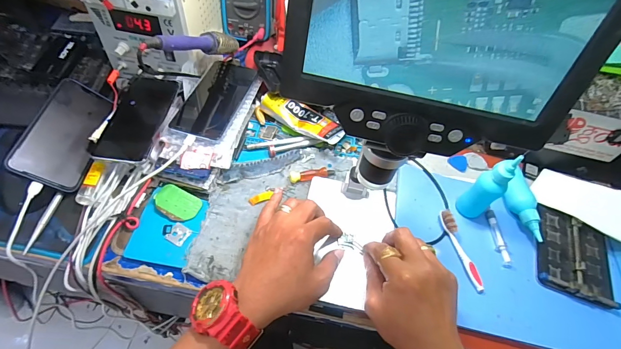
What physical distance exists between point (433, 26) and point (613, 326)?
0.451 meters

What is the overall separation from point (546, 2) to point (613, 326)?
42.9cm

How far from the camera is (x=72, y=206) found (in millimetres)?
427

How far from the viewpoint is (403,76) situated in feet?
0.684

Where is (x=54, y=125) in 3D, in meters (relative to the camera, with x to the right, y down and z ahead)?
(-0.346, -0.066, 0.440)

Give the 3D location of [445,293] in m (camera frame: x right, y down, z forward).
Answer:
(0.137, 0.120, 0.328)

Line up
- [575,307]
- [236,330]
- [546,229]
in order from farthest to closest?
[546,229] → [575,307] → [236,330]

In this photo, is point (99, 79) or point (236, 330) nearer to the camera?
point (236, 330)

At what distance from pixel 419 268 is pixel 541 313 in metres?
0.195

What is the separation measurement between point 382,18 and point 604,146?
472 mm

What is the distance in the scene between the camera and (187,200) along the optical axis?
1.432 ft

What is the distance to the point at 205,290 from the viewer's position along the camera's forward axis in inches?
12.84

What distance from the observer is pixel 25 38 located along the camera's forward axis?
55.4 centimetres

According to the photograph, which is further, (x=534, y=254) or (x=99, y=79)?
(x=99, y=79)

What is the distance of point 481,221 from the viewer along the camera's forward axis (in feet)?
1.482

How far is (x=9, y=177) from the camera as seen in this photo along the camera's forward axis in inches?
16.14

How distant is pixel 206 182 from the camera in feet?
1.461

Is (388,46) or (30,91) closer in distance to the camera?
(388,46)

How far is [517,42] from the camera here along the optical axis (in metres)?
0.186

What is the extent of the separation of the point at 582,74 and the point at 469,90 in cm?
6.0

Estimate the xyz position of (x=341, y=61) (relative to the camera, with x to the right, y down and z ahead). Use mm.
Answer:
(20, -73, 208)

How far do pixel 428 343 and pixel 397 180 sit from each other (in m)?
0.224

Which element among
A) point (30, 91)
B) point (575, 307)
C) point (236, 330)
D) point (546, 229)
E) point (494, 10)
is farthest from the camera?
point (30, 91)
